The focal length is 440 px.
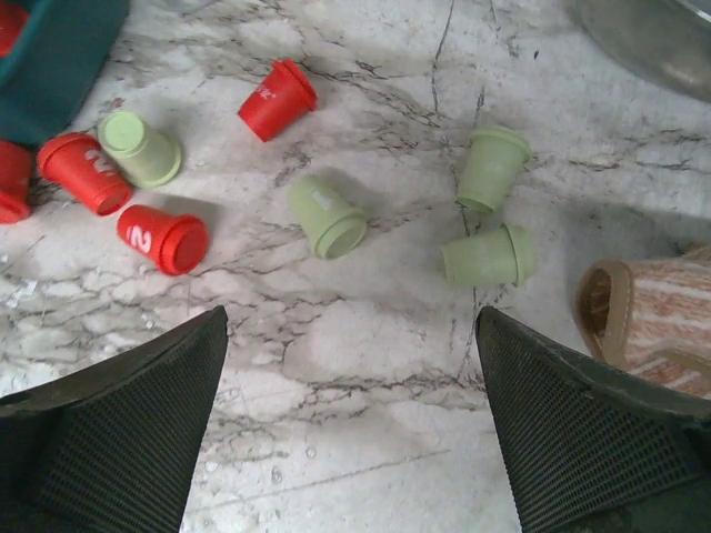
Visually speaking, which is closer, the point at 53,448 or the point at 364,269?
the point at 53,448

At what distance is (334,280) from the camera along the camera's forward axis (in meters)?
0.257

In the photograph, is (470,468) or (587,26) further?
(587,26)

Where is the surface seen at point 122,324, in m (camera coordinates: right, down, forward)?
(-0.138, 0.033, 0.253)

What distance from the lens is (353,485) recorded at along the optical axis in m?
0.234

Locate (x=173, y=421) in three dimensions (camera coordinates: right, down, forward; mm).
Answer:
(-45, 37, 107)

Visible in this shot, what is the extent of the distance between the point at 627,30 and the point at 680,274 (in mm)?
149

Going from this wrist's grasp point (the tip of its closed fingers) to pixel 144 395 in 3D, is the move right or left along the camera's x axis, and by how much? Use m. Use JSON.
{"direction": "left", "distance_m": 0.040}

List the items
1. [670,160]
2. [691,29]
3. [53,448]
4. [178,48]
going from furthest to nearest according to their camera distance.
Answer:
[178,48] → [670,160] → [691,29] → [53,448]

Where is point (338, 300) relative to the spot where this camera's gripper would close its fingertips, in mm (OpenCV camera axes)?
(-6, 0, 105)

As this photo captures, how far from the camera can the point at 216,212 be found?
10.48 inches

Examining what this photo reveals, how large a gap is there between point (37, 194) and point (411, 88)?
24.6cm

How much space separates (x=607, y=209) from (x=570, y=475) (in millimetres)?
224

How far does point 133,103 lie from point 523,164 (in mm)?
253

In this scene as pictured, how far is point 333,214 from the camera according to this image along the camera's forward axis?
0.232 meters

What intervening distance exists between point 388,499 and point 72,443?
0.651ft

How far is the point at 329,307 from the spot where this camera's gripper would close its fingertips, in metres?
0.105

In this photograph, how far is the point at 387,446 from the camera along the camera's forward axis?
0.238m

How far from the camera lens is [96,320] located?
0.254 meters

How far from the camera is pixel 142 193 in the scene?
0.269m

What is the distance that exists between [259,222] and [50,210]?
132 mm

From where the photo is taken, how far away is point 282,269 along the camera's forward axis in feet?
0.848

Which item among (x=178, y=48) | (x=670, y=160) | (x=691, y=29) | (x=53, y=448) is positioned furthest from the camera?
(x=178, y=48)

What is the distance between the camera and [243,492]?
0.235 meters

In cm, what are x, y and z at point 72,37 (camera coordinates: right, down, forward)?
(-16.5, -13.4, 24.9)

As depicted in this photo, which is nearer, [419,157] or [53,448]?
[53,448]

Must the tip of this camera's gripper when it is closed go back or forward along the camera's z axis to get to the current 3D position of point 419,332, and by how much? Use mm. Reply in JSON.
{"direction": "forward", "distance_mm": 101}
